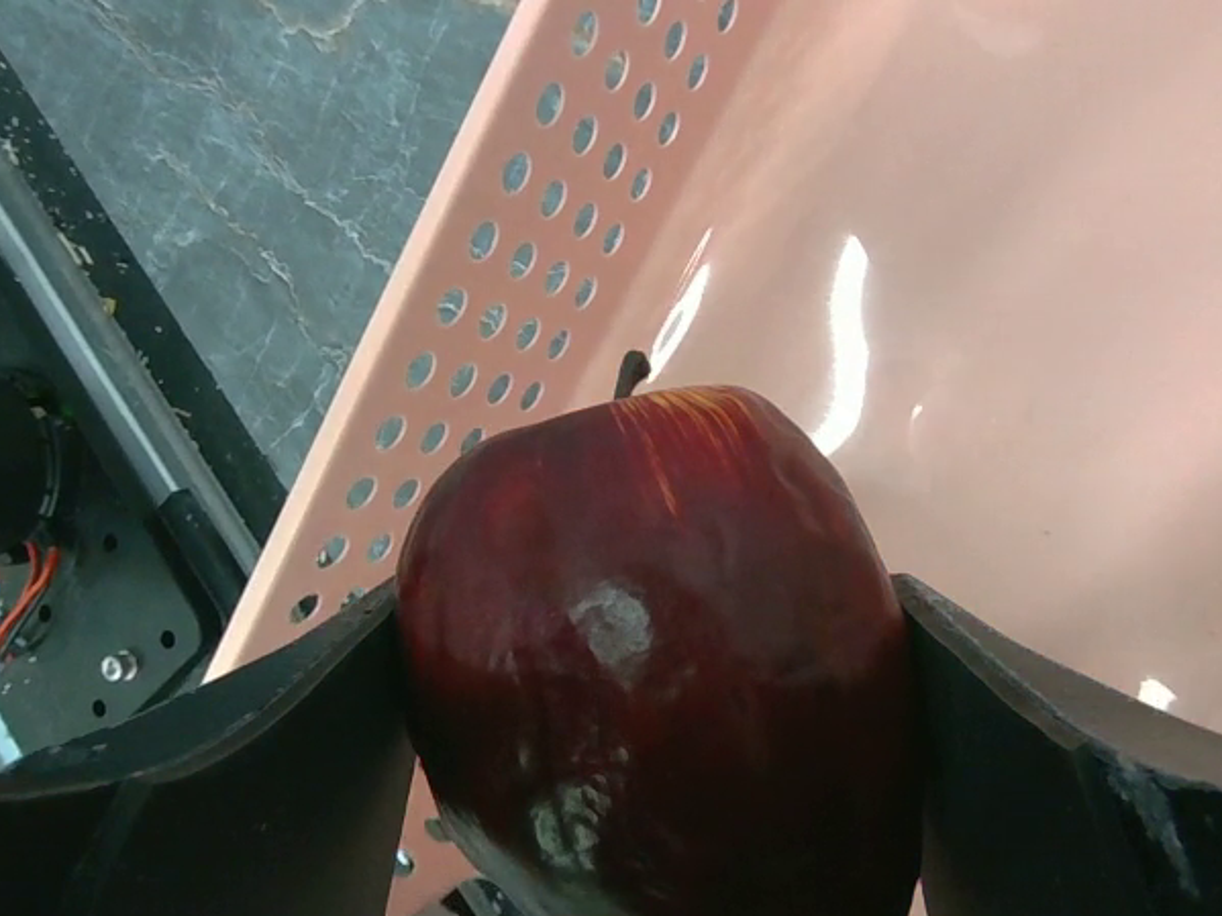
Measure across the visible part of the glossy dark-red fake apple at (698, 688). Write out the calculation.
True size ≈ 6.4 cm
Edges: (408, 719), (911, 666)
Size in pixels = √((911 − 408)² + (719 − 666)²) = 506 px
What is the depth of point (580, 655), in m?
0.097
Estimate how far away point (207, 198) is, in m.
0.291
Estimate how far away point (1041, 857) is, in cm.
8.4
